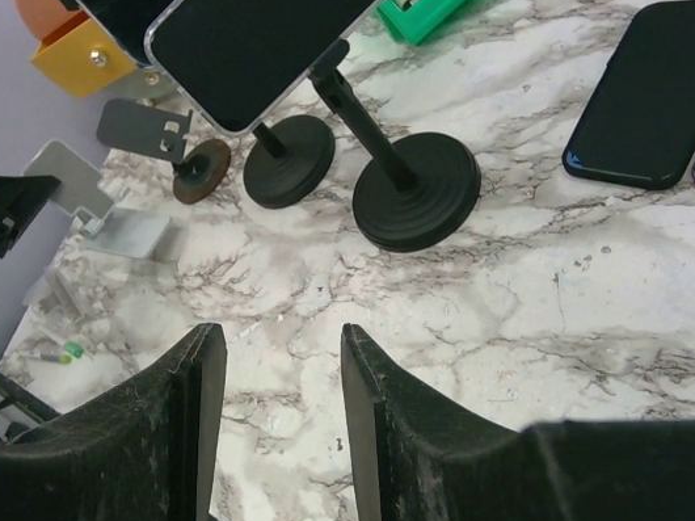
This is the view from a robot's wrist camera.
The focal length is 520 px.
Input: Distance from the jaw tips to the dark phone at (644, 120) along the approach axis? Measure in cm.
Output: About 22.2 cm.
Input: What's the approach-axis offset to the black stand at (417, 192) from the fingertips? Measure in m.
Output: It's 0.241 m.
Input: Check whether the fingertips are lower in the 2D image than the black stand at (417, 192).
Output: Yes.
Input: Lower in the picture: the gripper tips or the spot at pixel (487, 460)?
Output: The spot at pixel (487, 460) is lower in the picture.
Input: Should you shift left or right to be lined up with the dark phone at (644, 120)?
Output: Right.
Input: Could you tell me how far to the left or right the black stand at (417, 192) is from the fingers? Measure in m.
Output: That's 0.104 m to the right.
